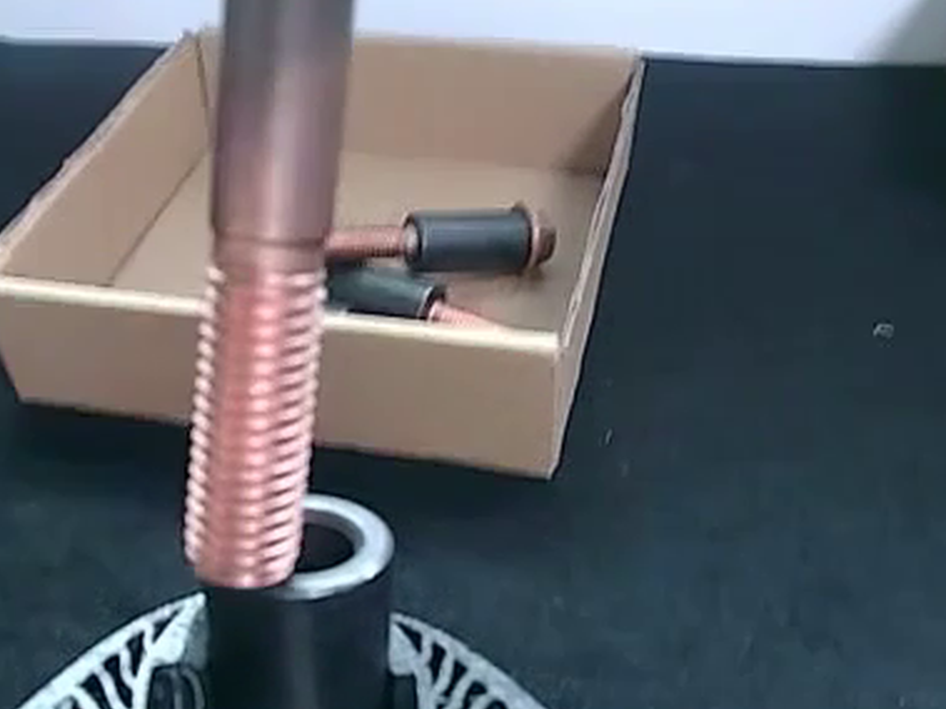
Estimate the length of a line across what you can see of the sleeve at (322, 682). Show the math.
Physical size: about 1.9 cm
Endpoints: (208, 682), (393, 682)
Size in the image = 393 - 208 = 185 px
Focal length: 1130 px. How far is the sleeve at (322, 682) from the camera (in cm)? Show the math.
Depth = focal length * physical size / size in the image = 1130 * 1.9 / 185 = 11.6 cm
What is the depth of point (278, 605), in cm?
10.7
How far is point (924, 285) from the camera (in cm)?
32.0
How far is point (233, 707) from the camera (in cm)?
11.6
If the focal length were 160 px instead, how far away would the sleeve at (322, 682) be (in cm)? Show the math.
Depth = focal length * physical size / size in the image = 160 * 1.9 / 185 = 1.6 cm
